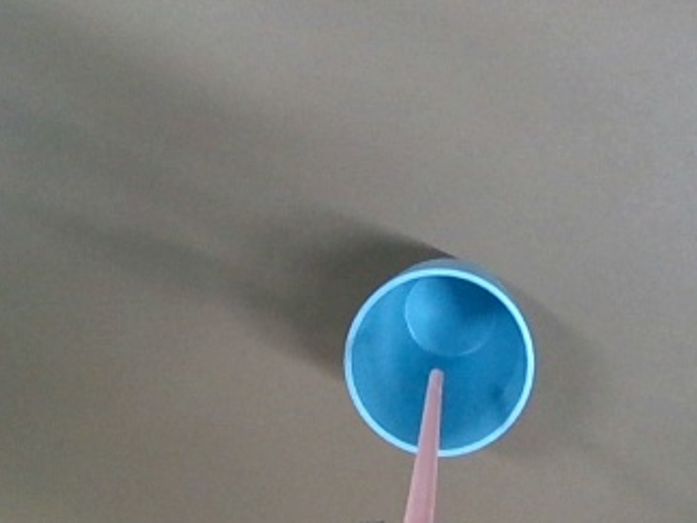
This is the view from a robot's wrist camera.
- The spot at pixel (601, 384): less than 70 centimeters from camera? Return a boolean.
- True
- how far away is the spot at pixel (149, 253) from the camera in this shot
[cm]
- 46.3 centimeters
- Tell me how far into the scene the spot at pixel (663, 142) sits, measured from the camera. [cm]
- 40.4 centimeters
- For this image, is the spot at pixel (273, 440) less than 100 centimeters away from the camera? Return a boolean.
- True
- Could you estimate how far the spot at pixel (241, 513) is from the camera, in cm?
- 47.7 centimeters
